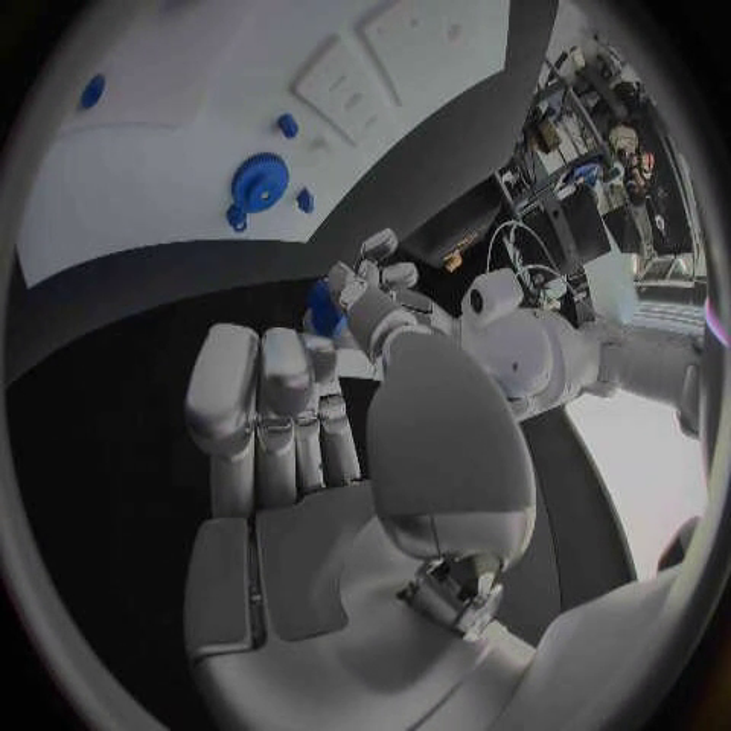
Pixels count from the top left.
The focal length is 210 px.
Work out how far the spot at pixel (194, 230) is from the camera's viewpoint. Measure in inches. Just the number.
6
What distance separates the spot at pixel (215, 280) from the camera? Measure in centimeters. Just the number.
26
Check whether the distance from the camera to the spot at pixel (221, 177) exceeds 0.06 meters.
yes
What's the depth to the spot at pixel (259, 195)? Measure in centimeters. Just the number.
16
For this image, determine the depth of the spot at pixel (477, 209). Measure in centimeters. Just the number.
98
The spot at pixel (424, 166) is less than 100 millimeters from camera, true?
no
